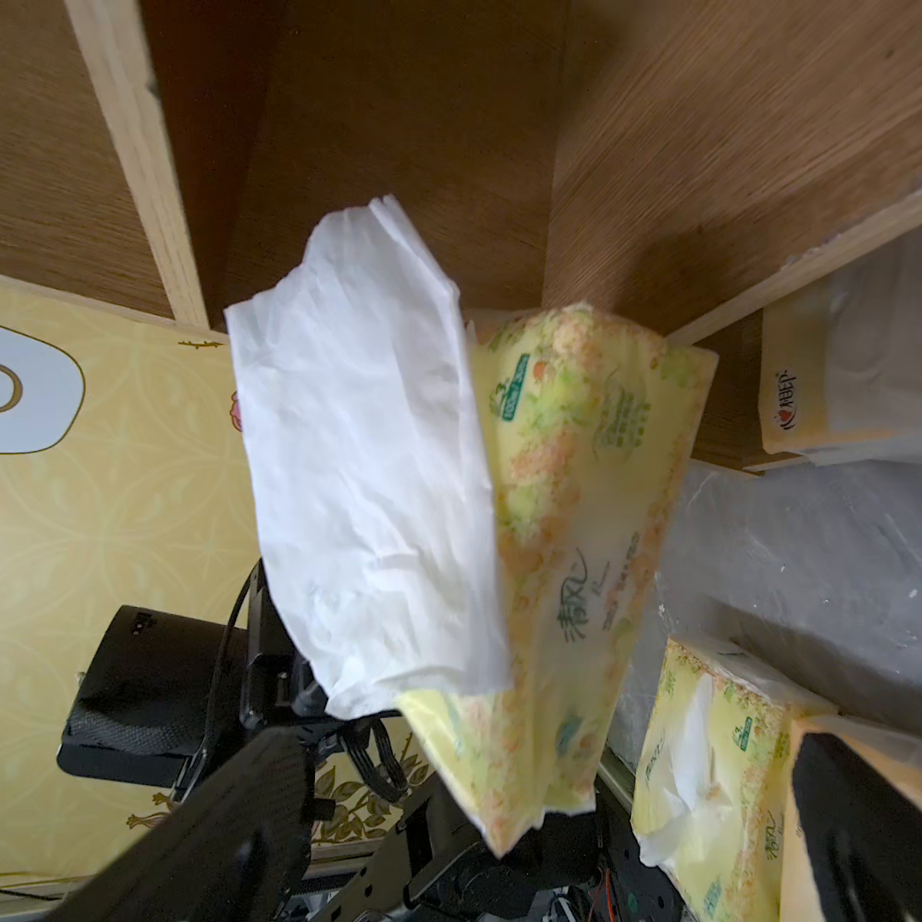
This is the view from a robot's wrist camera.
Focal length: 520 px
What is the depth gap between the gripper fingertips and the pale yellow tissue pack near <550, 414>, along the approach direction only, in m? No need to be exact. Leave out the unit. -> 0.03
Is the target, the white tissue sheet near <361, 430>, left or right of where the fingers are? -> left
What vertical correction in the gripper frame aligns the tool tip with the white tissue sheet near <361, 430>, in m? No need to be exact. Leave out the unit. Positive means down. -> -0.04
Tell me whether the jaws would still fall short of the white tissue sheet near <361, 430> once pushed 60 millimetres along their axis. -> no
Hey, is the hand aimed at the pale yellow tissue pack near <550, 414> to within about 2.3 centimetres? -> no
